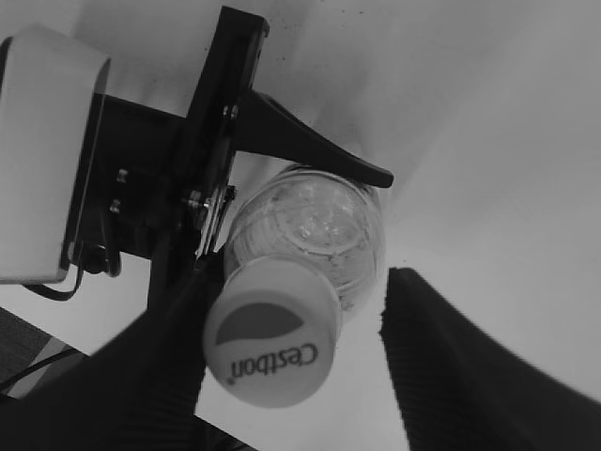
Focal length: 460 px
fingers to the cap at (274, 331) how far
16 mm
